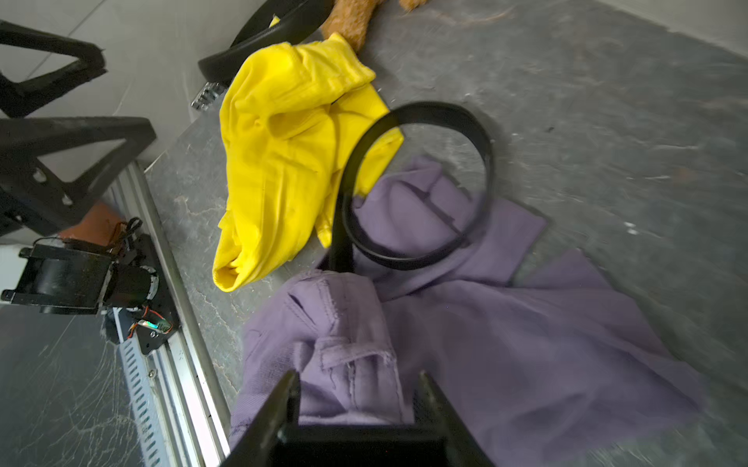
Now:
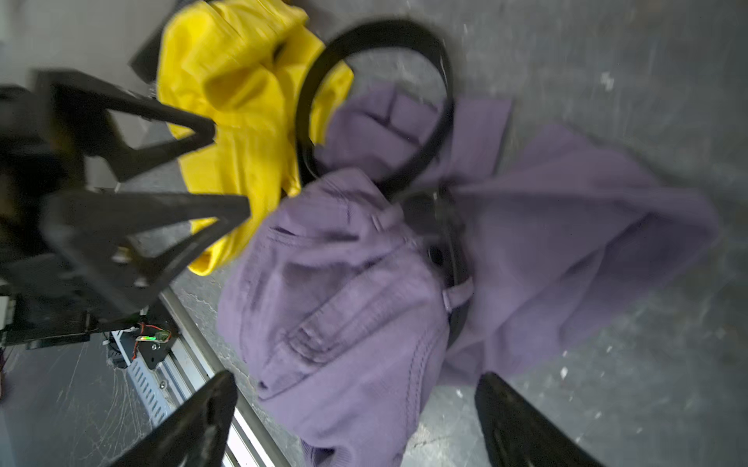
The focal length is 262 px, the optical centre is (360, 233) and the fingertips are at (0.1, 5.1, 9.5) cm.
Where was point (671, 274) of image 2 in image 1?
[653, 426]
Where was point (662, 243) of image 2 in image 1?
[653, 397]
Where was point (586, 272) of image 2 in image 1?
[581, 403]
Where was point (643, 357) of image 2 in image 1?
out of view
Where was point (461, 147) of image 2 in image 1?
[489, 243]
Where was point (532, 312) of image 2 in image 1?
[524, 425]
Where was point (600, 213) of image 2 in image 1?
[606, 355]
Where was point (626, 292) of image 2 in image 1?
[611, 428]
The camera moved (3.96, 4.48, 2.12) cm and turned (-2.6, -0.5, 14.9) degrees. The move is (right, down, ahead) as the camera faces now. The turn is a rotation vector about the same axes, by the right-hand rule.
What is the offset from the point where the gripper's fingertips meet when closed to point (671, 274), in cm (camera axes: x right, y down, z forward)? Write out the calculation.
In image 1: (653, 426)
Lens distortion: small, but non-square pixels can throw off triangulation
Depth by eye ≈ 18.3 cm
Right of the camera ≈ 21.7 cm
Down from the camera ≈ 2.6 cm
From the fingertips = (right, down, depth) − fingertips = (21.7, 2.6, 18.3) − (0.1, 5.1, 9.5) = (21.6, -2.5, 8.8) cm
Between the fingers? no
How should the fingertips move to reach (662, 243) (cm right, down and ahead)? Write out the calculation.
In image 1: (653, 397)
Lens distortion: small, but non-square pixels can throw off triangulation
Depth by eye ≈ 19.0 cm
Right of the camera ≈ 22.0 cm
Down from the camera ≈ 0.6 cm
From the fingertips = (right, down, depth) − fingertips = (22.0, 0.6, 19.0) − (0.1, 5.1, 9.5) = (21.9, -4.5, 9.5) cm
Between the fingers? no
